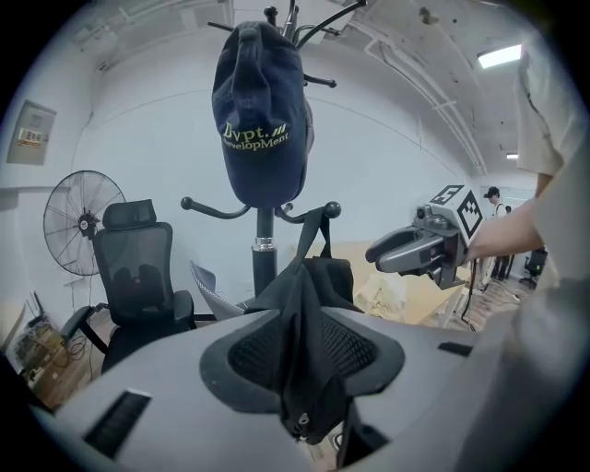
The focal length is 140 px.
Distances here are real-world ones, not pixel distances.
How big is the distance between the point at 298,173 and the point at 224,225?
1034 millimetres

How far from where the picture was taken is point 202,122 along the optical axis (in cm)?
81.5

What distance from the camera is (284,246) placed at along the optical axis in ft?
4.03

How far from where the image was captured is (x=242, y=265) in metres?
1.16

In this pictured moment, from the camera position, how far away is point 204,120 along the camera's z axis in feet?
2.68

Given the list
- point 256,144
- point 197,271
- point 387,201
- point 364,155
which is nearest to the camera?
point 256,144

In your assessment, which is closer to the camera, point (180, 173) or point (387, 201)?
point (180, 173)

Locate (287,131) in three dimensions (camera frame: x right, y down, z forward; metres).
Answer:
(-0.011, -0.122, 0.137)

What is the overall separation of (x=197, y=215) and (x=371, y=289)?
1239 mm

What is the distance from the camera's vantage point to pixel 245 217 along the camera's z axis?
109.3cm

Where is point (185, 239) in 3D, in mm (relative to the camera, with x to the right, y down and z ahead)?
(-920, 20, 977)

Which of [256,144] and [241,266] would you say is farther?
[241,266]

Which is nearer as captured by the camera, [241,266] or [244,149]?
[244,149]

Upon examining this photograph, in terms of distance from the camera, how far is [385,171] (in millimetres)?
1364

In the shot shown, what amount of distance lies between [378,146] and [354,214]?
2.835ft

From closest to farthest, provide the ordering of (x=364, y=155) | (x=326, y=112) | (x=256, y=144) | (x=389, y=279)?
(x=256, y=144)
(x=389, y=279)
(x=326, y=112)
(x=364, y=155)

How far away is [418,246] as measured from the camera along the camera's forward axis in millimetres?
154

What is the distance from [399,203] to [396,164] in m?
0.49

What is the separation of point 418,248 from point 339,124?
1502mm

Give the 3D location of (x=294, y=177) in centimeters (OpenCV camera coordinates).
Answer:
(-0.3, -9.1, 20.3)

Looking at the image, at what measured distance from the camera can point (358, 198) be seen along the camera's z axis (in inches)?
52.59

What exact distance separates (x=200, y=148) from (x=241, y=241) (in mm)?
843

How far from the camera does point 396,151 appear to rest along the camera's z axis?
1.35 metres
